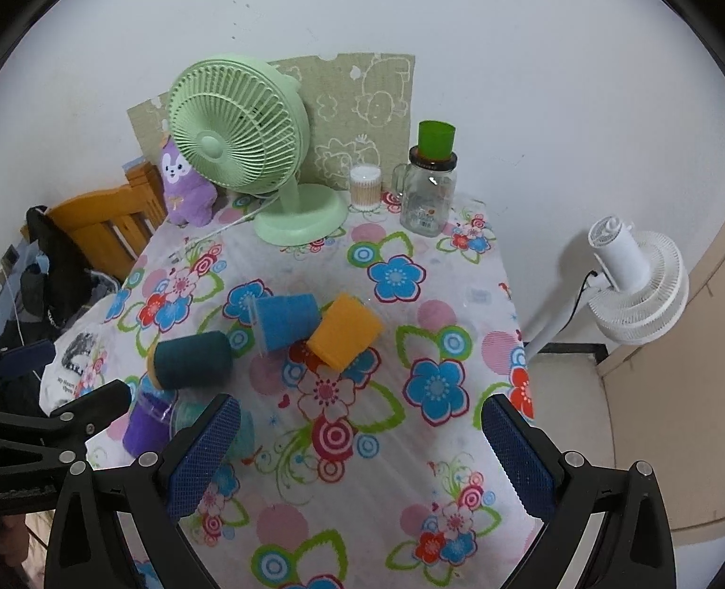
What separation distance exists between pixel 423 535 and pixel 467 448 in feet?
0.360

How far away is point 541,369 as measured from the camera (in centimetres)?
107.9

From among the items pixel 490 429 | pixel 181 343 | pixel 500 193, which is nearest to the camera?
pixel 490 429

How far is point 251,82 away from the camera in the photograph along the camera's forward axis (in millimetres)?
230

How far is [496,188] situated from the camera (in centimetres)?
53.7

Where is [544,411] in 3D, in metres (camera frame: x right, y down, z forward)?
(0.767, 0.476, 0.968)

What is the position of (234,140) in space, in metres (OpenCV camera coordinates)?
(-0.146, -0.180, 0.279)

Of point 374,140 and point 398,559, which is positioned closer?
point 398,559

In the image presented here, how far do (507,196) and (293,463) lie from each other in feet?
2.030

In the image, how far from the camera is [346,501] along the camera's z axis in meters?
0.246

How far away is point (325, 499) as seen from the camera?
24.8 centimetres

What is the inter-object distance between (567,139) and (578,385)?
1.099 meters

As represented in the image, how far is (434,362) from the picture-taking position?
13.49 inches

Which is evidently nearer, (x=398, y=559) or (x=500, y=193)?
(x=398, y=559)

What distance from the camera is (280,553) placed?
205 millimetres

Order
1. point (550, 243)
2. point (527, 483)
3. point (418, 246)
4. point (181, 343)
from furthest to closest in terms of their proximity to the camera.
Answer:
1. point (550, 243)
2. point (418, 246)
3. point (181, 343)
4. point (527, 483)

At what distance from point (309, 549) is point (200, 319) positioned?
34.5cm

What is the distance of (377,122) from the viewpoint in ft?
1.507

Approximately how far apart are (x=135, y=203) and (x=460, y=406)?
0.811m

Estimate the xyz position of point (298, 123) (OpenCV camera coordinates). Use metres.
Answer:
(-0.070, -0.191, 0.278)

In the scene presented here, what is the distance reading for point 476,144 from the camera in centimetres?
46.8

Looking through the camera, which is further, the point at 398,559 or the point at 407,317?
the point at 407,317

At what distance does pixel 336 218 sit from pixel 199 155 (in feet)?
0.858
